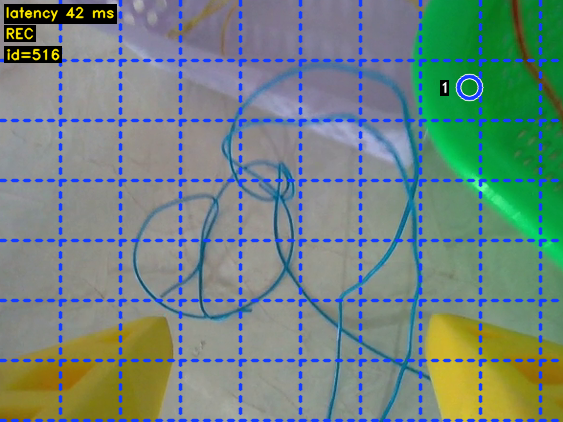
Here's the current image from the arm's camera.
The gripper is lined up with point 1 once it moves 6.4 centimetres right and 4.6 centimetres up.
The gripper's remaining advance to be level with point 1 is 7.5 centimetres.
